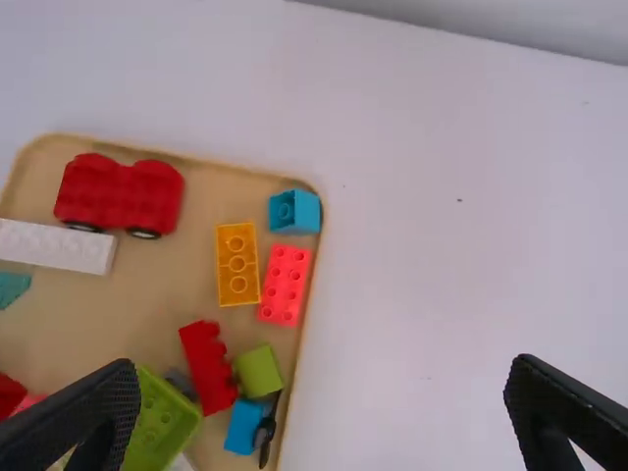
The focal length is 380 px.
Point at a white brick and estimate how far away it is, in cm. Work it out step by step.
Position in the image: (56, 247)
Edge pixels: (52, 268), (59, 227)
Apparent size = sqrt((59 - 52)**2 + (268 - 227)**2) = 42 px
Actual size ~ 3.4 cm
Depth = focal length * actual size / apparent size = 380 * 3.4 / 42 = 30.8 cm
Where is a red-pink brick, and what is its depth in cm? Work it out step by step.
Position in the image: (285, 286)
Edge pixels: (277, 324), (292, 245)
Apparent size = sqrt((292 - 277)**2 + (324 - 245)**2) = 80 px
Actual size ~ 6.5 cm
Depth = focal length * actual size / apparent size = 380 * 6.5 / 80 = 30.9 cm
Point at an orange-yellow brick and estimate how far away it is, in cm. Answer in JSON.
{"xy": [236, 264], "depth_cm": 30.1}
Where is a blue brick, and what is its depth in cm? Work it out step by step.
Position in the image: (294, 213)
Edge pixels: (268, 211), (321, 211)
Apparent size = 321 - 268 = 53 px
Actual size ~ 4.5 cm
Depth = focal length * actual size / apparent size = 380 * 4.5 / 53 = 32.3 cm
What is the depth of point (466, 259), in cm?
33.6
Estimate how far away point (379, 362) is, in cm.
31.1
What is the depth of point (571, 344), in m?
0.32
